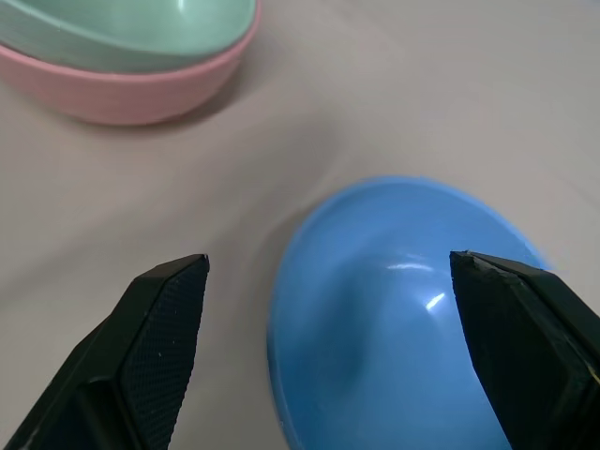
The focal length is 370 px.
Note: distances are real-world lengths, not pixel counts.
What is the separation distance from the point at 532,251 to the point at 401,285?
0.067 m

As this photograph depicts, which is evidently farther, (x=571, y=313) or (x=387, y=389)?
(x=387, y=389)

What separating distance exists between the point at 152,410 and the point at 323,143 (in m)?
0.191

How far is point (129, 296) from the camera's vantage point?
74 millimetres

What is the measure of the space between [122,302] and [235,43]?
5.46 inches

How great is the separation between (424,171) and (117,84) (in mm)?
183

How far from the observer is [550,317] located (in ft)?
0.217

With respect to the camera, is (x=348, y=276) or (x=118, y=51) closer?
(x=118, y=51)

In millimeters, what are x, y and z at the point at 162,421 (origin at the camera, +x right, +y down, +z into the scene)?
(-26, 38, 71)

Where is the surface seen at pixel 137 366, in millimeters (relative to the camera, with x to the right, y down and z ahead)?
(-26, 24, 62)

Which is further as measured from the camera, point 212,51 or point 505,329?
point 212,51

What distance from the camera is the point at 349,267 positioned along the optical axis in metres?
0.180

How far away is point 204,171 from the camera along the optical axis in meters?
0.191

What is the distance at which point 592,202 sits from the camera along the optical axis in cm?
29.2

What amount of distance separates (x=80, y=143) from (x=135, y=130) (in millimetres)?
26

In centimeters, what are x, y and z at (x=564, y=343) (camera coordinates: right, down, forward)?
(4.6, 2.0, 6.2)

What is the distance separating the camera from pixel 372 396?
162 mm

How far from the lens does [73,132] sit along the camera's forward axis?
174 millimetres

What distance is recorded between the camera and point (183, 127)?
19.8cm

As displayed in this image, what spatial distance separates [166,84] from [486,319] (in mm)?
141

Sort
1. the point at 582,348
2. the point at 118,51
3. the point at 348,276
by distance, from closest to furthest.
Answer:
the point at 582,348 → the point at 118,51 → the point at 348,276

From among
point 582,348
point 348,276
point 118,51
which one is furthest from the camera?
point 348,276

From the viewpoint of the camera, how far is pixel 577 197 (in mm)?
289
